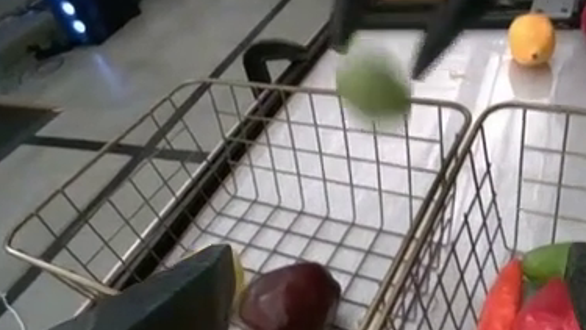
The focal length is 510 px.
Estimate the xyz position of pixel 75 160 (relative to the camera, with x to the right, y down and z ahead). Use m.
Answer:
(-0.993, -0.019, 2.470)

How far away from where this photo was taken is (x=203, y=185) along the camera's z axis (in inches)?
22.31

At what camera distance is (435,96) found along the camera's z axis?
59.6 cm

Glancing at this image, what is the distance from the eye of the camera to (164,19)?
362.1 cm

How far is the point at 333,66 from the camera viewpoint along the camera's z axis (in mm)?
703

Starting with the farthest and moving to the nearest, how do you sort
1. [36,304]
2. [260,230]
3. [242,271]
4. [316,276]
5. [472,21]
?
[36,304] > [260,230] > [242,271] > [316,276] > [472,21]

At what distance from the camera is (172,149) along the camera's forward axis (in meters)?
2.29

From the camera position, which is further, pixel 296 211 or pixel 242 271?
pixel 296 211

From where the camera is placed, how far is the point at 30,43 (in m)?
3.71

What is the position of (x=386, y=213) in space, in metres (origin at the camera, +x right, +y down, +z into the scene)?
(0.090, 0.046, 0.474)

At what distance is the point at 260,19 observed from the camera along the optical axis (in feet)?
10.52

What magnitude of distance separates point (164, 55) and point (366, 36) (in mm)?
2590

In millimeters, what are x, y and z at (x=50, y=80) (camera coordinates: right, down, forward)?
(-1468, -513, 3302)

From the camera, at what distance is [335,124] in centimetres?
60.4

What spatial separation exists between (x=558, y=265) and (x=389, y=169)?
0.695 ft

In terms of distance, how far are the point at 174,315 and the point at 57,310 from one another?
1894 millimetres

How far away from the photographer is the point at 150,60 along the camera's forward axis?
3.16m

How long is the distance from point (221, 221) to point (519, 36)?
403 millimetres

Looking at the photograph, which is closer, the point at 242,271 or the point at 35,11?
the point at 242,271

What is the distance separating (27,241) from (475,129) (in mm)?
2105

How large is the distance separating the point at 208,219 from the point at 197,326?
0.46m

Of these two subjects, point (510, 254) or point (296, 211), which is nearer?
point (510, 254)

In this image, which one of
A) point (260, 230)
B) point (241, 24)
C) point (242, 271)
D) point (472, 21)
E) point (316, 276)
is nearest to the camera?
point (472, 21)
